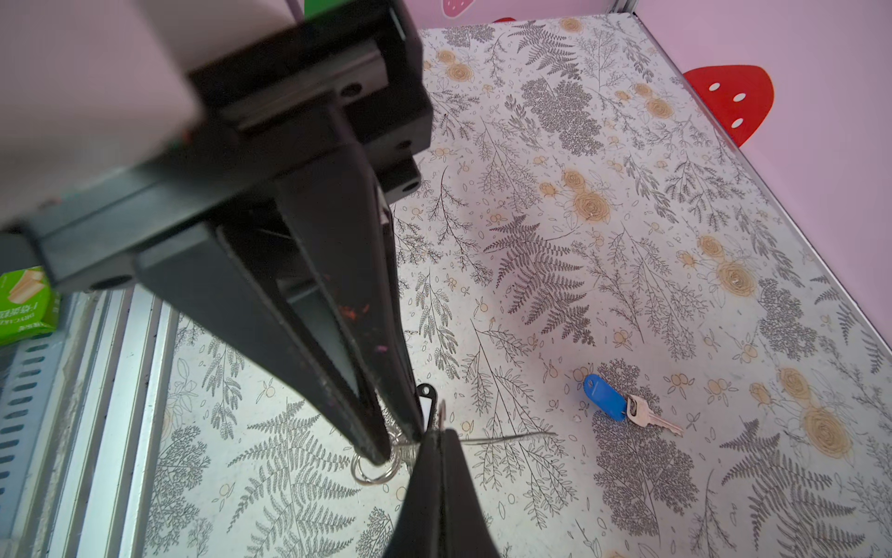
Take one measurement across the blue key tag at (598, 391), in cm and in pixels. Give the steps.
True size ≈ 4.8 cm
Edges: (583, 378), (625, 414)
Apparent size = √((625 - 583)² + (414 - 378)²) = 55 px
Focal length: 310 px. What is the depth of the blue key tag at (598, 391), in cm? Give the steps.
Depth = focal length × true size / apparent size = 310 × 4.8 / 55 = 27.1 cm
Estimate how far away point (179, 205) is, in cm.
6.3
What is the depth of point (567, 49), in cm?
51.9
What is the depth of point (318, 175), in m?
0.067
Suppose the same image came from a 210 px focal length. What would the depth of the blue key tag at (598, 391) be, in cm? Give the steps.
Depth = focal length × true size / apparent size = 210 × 4.8 / 55 = 18.3 cm
